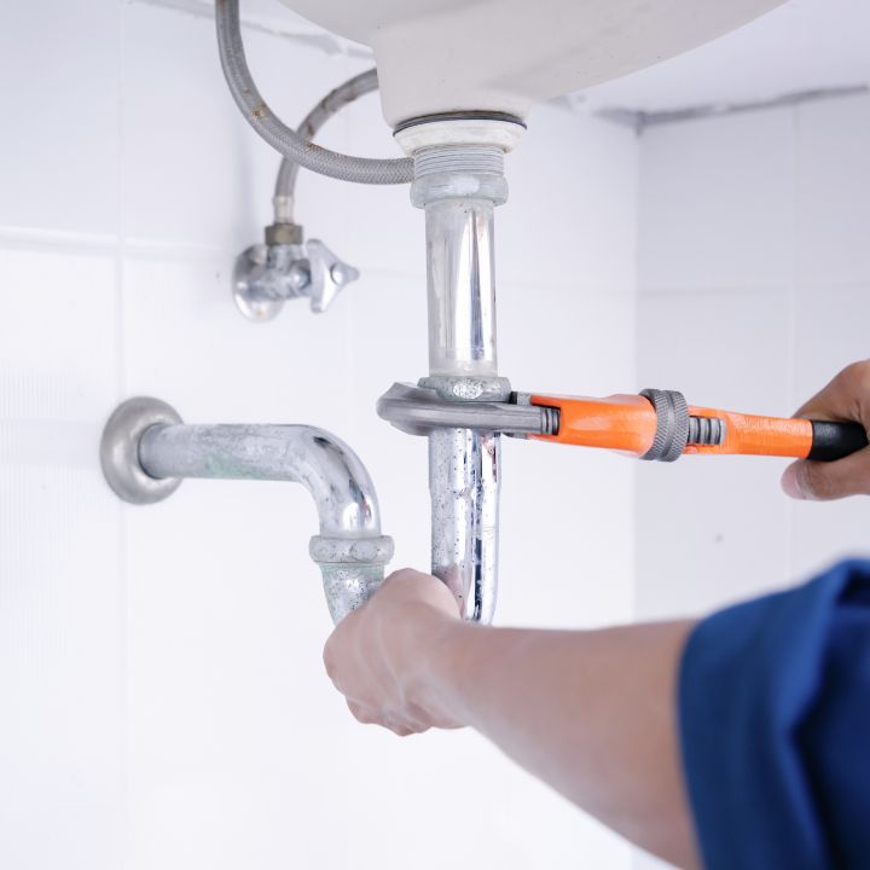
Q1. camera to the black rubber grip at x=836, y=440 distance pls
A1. 859 millimetres

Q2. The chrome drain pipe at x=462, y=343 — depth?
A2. 796 millimetres

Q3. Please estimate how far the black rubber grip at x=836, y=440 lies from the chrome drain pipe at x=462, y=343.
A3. 195 millimetres

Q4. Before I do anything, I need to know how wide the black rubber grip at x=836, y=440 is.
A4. 17 millimetres

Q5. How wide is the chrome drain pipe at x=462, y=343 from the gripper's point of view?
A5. 29 millimetres

